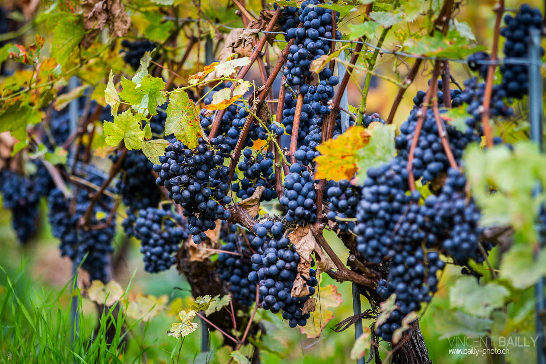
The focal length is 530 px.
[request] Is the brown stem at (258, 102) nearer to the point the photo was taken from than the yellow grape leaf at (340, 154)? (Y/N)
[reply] N
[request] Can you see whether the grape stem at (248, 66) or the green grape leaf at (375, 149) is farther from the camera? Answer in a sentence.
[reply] The grape stem sits farther back.
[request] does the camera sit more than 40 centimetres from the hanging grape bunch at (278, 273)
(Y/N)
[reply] Y
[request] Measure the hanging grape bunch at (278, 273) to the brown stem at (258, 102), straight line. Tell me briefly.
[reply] Approximately 25.3 centimetres.
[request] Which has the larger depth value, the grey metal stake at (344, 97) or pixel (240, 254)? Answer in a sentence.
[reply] That would be pixel (240, 254).
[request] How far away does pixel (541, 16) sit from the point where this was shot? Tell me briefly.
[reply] 60.4 centimetres, roughly.
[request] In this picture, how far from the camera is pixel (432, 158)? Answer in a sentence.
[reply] I'd say 63.3 centimetres.
